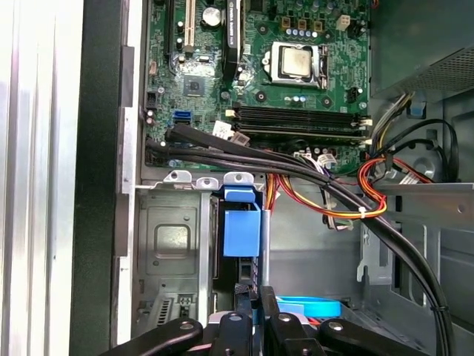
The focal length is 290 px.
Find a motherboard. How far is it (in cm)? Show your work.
Position in the image: (269, 74)
Endpoints: (146, 86), (367, 86)
Span in the image = 367 - 146 = 221 px
True span: about 24.6 cm
Distance = focal length * true span / span in the image = 290 * 24.6 / 221 = 32.3 cm
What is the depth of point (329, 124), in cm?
31.8
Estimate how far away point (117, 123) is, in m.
0.144
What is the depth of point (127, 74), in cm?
14.9
